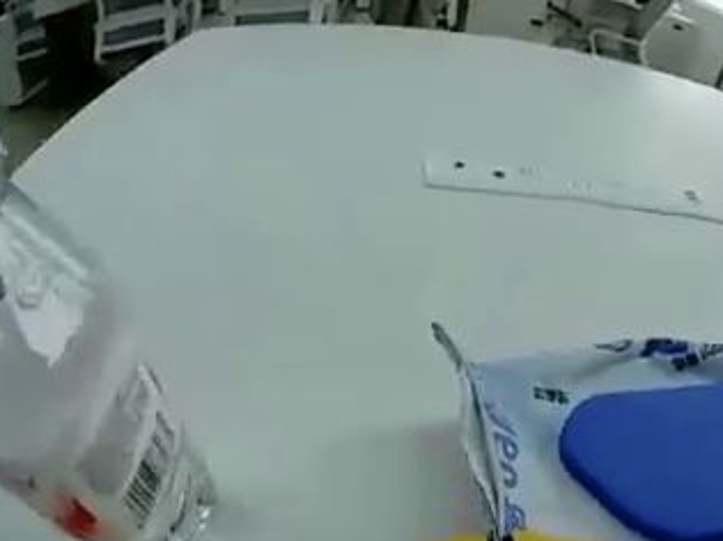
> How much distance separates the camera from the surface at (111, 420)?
9.9 cm from the camera.
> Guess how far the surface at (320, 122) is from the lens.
Its depth is about 45.7 cm.
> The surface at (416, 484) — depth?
Close to 18.4 cm.
